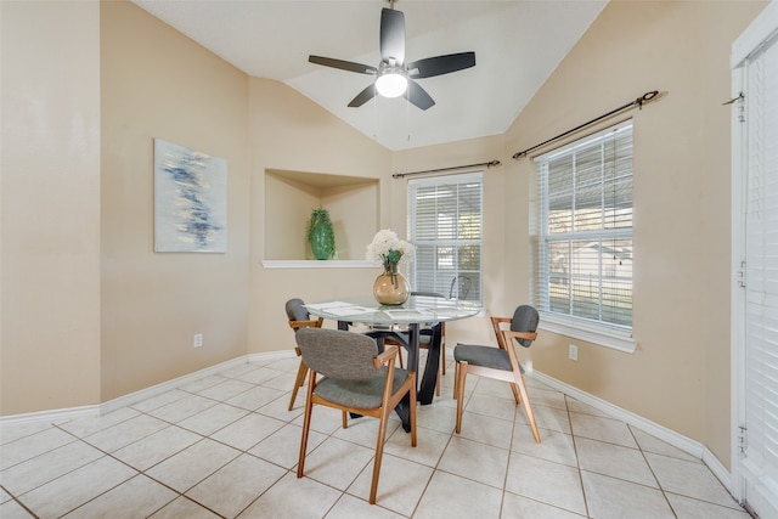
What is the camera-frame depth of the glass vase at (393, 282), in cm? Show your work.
Edge pixels: (390, 263), (390, 306)
Physical span across the line of sight: about 32.2 cm
Span in pixels = 306 - 263 = 43 px
Focal length: about 300 px
Depth = focal length * physical span / span in pixels = 300 * 32.2 / 43 = 224.7 cm
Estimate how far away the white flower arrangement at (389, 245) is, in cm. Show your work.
Edge pixels: (366, 248), (414, 248)
Physical span across the line of sight: about 35.9 cm
Span in pixels = 414 - 366 = 48 px
Depth = focal length * physical span / span in pixels = 300 * 35.9 / 48 = 224.4 cm
